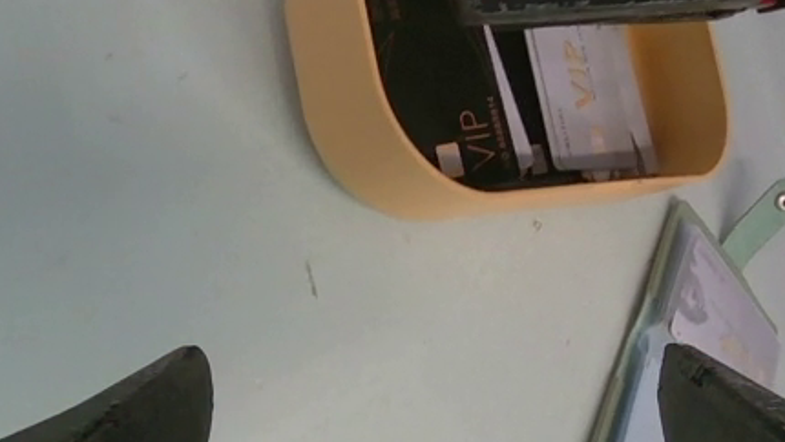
distance left right from fingers to the whitish VIP card near 581,55 in metres? Use signs: + is right. Answer: +0.056
Along the direction of approach, how far does the whitish VIP card near 581,55 lie ahead of the tips in metres? Answer: 0.176
